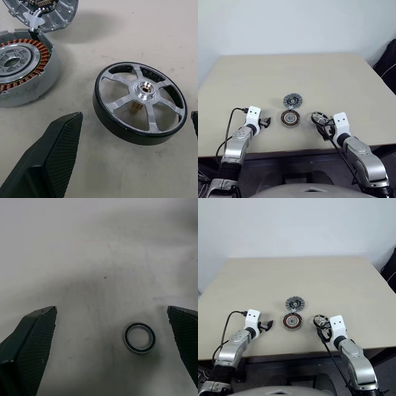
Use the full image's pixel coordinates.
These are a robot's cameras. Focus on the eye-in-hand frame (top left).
**Planning a pinch grasp on the spoked rotor at [140, 100]: how wide is it? Tell me briefly.**
To fit around the spoked rotor at [140, 100], the fingers should spread 7.4 cm.

